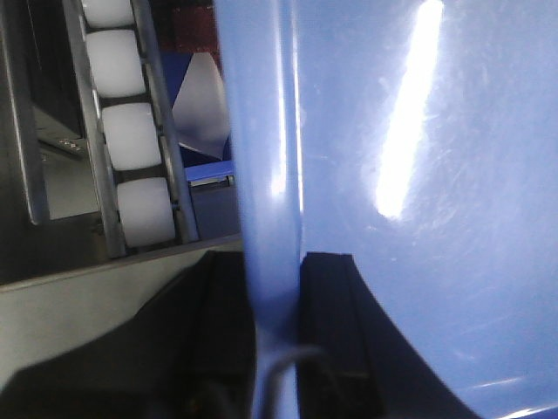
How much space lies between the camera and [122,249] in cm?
22.2

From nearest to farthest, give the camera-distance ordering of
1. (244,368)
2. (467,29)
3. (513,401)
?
(244,368) → (467,29) → (513,401)

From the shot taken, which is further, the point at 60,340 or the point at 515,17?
the point at 60,340

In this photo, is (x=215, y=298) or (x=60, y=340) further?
(x=60, y=340)

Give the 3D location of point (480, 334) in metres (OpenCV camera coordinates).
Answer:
(0.094, 0.064, 0.193)

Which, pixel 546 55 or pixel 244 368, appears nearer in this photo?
pixel 244 368

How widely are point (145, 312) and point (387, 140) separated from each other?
10.6cm

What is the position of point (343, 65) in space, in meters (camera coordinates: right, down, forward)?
(0.025, -0.042, 0.144)

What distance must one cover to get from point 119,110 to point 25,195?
7.1 cm

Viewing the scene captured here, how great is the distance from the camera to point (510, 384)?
0.203m

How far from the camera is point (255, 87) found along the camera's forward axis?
0.087 m

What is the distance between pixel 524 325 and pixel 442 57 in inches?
5.06

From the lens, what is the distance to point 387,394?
0.061 m

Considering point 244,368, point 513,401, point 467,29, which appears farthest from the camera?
point 513,401

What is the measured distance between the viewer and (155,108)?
22.4cm

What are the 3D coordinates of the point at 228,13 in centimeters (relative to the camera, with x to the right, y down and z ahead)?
(-0.8, -3.4, 8.2)

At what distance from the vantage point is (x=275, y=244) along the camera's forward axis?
94 millimetres

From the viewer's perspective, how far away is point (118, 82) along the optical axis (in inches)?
8.62

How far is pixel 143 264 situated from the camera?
20.8 centimetres

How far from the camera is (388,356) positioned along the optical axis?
7.2 centimetres

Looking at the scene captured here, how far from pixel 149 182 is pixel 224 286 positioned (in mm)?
140

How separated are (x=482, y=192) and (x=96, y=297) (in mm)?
180

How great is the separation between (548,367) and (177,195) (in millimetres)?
198
